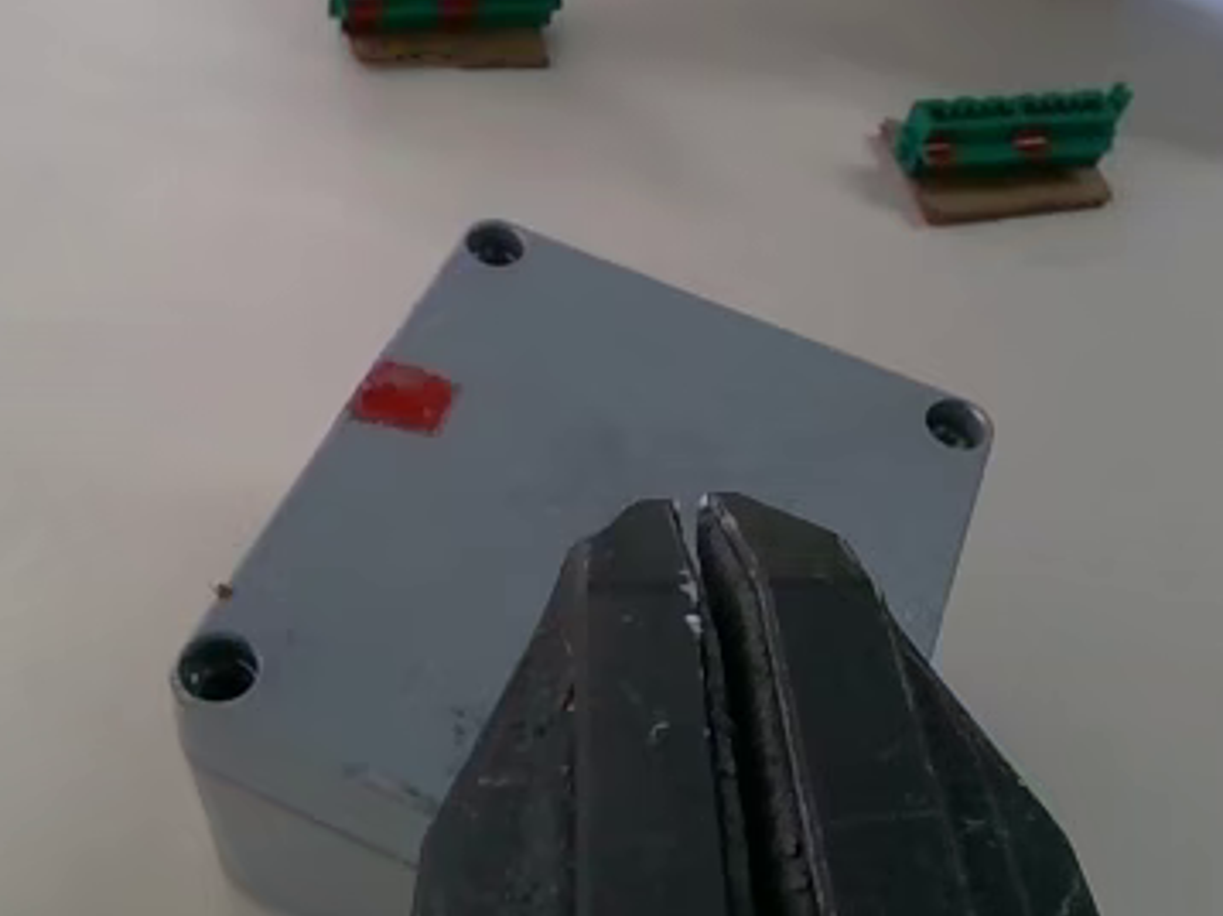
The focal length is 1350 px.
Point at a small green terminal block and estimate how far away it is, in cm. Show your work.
Position in the image: (1050, 128)
Edges: (892, 143), (1113, 124)
Apparent span = √((1113 - 892)² + (143 - 124)²) = 222 px
Real span ≈ 4.5 cm
Distance = focal length · real span / apparent span = 1350 · 4.5 / 222 = 27.4 cm
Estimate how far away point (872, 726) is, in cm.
6.6
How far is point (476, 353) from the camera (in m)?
0.17
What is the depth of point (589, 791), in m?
0.07
